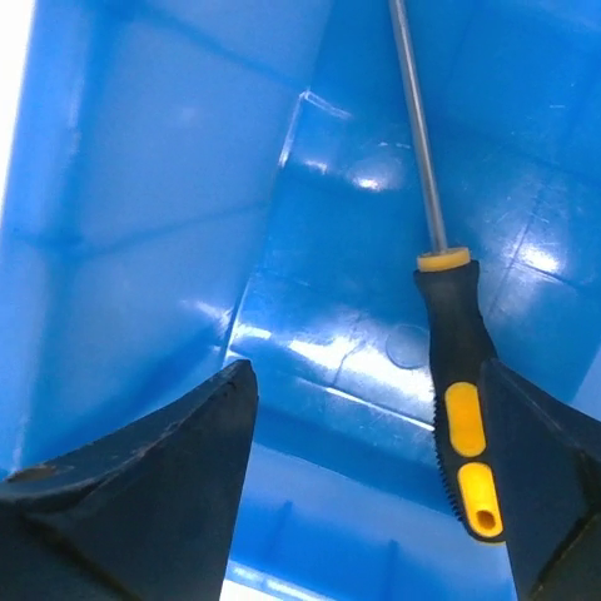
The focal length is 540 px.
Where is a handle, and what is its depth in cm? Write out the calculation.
Position in the image: (457, 401)
Edges: (448, 252), (483, 539)
Size in the image = sqrt((483 - 448)^2 + (539 - 252)^2) = 289 px
Actual size: about 9.6 cm
Distance from the camera = focal length * actual size / size in the image = 540 * 9.6 / 289 = 17.9 cm
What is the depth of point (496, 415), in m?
0.132
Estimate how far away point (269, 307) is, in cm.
19.4
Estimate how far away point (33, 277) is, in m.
0.087
